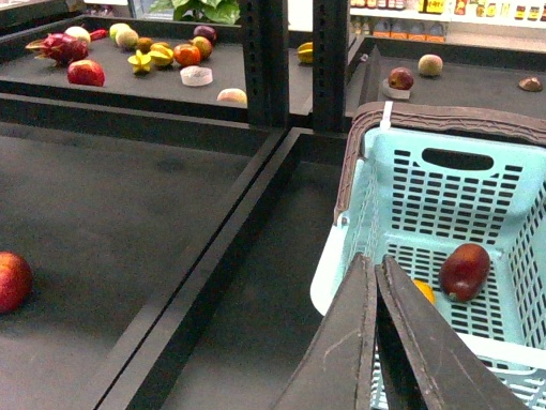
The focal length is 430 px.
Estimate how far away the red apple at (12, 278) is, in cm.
58.6
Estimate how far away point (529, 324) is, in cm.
54.3
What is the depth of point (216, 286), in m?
0.59
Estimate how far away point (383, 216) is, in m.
0.70
